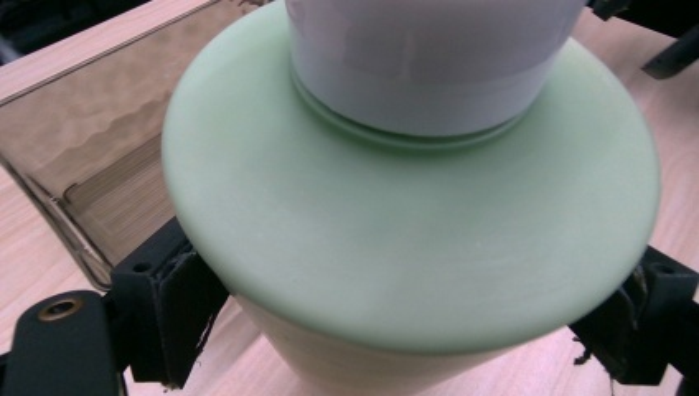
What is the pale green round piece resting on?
A cream tapered container
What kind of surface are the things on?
They are on a light, wood-grain surface.
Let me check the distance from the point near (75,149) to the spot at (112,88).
5.1 cm
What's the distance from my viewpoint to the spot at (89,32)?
37.4 cm
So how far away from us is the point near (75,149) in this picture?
25.0 cm
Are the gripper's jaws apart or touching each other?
Apart
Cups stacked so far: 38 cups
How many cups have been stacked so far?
38 cups have been stacked so far.
